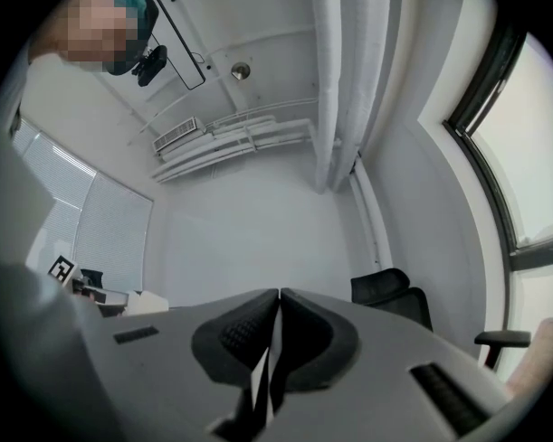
| range to the spot at pixel [256, 165] | 7 feet. |
| line length the spot at pixel [373, 108] to the spot at pixel [213, 164] | 8 feet. |
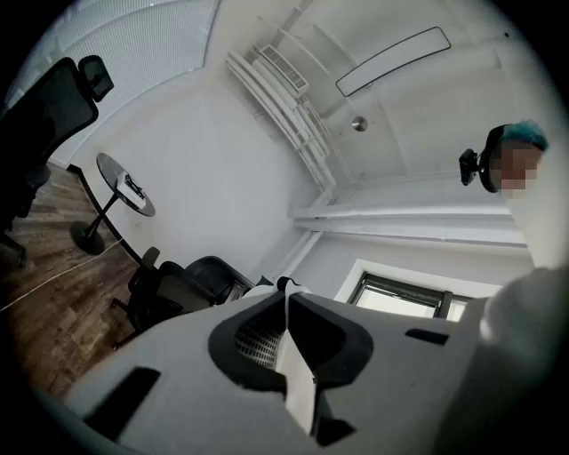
| range to the spot at pixel [311, 181] | 8 feet. |
| line length the spot at pixel [220, 226] to the spot at pixel [260, 163] | 4 feet. |
